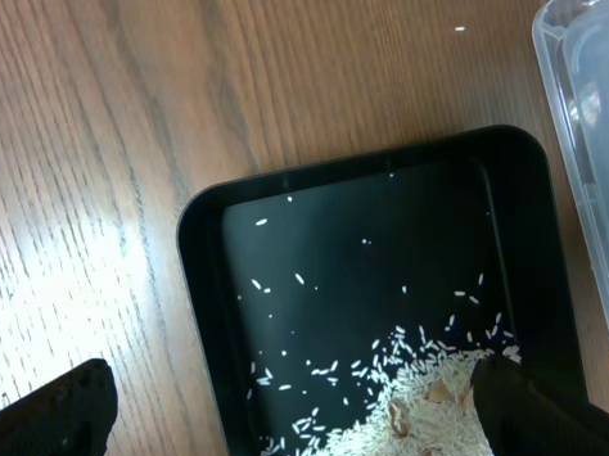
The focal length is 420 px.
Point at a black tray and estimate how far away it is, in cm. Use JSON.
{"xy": [447, 201], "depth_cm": 24.5}
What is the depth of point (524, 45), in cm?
24.9
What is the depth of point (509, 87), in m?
0.249
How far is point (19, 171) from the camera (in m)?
0.227
